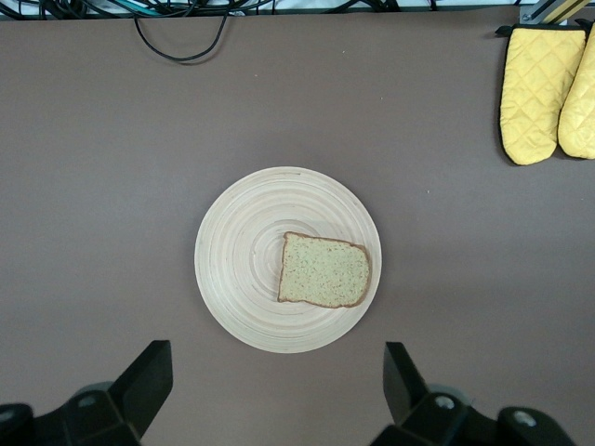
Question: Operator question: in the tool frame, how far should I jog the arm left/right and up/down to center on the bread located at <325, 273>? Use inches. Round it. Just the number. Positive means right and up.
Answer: (+2, -2)

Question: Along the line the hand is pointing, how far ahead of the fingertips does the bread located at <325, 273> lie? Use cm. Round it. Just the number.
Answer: 42

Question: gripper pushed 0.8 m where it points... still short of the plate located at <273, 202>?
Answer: No

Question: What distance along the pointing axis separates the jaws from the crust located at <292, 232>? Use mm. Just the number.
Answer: 437

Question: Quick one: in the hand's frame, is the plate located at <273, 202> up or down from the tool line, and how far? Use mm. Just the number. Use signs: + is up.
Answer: +65

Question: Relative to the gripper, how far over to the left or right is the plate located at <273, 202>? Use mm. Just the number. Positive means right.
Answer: -35

